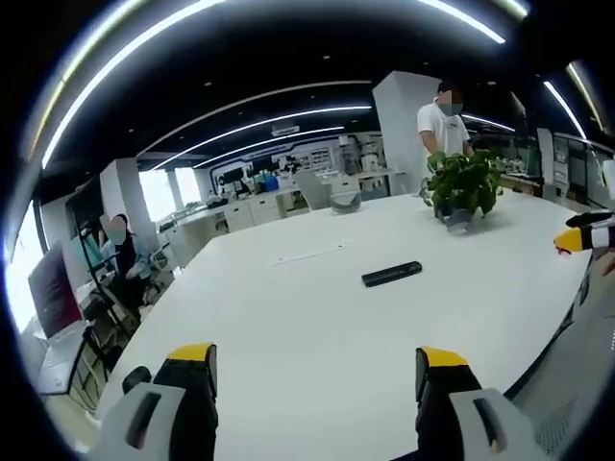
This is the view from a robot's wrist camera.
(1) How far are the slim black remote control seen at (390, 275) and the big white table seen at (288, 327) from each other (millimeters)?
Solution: Just about 257 millimeters.
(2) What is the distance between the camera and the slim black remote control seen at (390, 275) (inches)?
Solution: About 17.8 inches from the camera.
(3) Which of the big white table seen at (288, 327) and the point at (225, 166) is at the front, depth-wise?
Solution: The big white table seen at (288, 327), I think.
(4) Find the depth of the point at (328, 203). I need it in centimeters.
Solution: Looks like 168.6 centimeters.
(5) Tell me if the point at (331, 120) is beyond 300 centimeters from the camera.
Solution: Yep
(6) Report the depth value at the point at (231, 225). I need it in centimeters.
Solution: Estimated at 257.8 centimeters.
